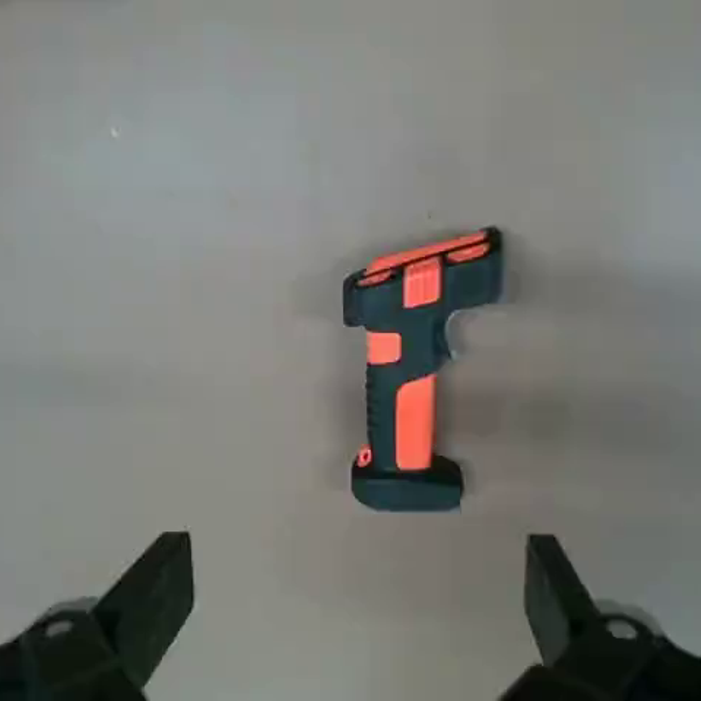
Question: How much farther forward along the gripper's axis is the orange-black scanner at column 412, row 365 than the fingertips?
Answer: roughly 7.9 inches

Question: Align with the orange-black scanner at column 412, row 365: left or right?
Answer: right

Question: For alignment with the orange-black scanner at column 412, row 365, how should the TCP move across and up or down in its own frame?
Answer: right 0.7 inches; up 0.8 inches

